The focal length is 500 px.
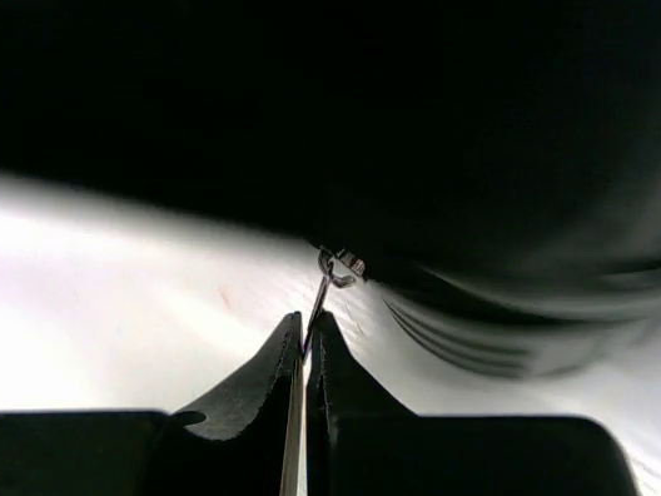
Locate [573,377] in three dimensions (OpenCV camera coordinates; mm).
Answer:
(95, 51, 195)

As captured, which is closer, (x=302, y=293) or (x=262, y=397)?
(x=262, y=397)

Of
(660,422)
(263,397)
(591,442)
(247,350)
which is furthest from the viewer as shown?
(247,350)

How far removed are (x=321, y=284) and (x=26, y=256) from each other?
0.673ft

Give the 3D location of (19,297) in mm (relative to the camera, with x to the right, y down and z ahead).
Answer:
(-192, 30, 303)

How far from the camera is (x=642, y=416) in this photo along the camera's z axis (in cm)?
18.2

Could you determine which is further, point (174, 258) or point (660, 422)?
point (174, 258)

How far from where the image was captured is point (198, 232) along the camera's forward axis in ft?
0.939

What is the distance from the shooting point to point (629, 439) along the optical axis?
0.589 feet

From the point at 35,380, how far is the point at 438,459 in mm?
296

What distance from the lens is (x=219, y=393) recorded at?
3.53 inches

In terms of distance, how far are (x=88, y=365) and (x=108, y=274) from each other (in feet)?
0.177

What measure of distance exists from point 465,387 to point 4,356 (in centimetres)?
25.6

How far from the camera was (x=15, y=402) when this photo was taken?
0.266 m

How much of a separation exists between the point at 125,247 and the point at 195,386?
105 mm

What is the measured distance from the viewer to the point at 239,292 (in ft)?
0.848

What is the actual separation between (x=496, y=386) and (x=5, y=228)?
0.327 m

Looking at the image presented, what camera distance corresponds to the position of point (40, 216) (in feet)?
1.092

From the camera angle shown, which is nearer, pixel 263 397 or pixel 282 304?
pixel 263 397

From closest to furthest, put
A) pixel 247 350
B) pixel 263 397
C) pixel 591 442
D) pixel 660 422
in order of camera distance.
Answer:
pixel 591 442 < pixel 263 397 < pixel 660 422 < pixel 247 350

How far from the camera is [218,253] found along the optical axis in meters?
0.274

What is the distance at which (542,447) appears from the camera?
3.3 centimetres

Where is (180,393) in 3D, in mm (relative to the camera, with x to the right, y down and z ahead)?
(-73, 71, 240)
